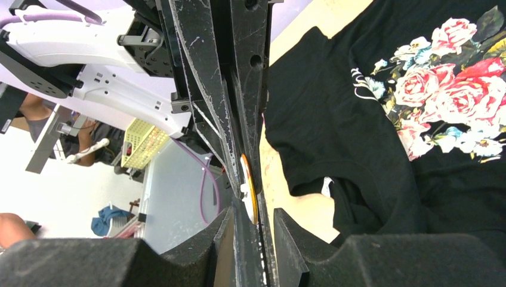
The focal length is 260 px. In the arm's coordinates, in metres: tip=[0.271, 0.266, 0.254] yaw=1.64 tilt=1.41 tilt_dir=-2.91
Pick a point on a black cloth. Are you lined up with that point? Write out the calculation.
Black cloth: at (331, 134)
Going straight down, the gripper lands at: (408, 264)
Gap right in the image ≈ -0.048 m
Gap up in the image ≈ 0.200 m
Image right, in the arm's axes = (cos(yaw), sin(yaw)) = (cos(1.64), sin(1.64)) = (-0.069, 0.998)
Image up, in the arm's axes = (-sin(yaw), cos(yaw)) = (-0.998, -0.069)
Move = gap right * image right + gap up * image up = -0.048 * (-0.069, 0.998) + 0.200 * (-0.998, -0.069) = (-0.196, -0.062) m
Goal = tip + move = (0.271, 0.266) + (-0.196, -0.062) = (0.075, 0.204) m
Length of the move = sqrt((-0.196)^2 + (-0.062)^2) = 0.206 m
Lined up (within 0.02 m)? 0.206 >= 0.02, so no
